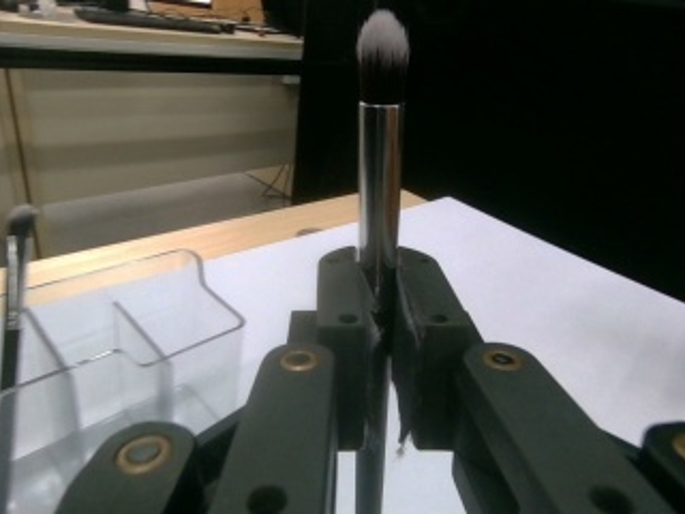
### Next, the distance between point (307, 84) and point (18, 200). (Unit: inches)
Approx. 34.9 inches

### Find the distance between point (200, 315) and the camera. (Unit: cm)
Approx. 25.5 centimetres

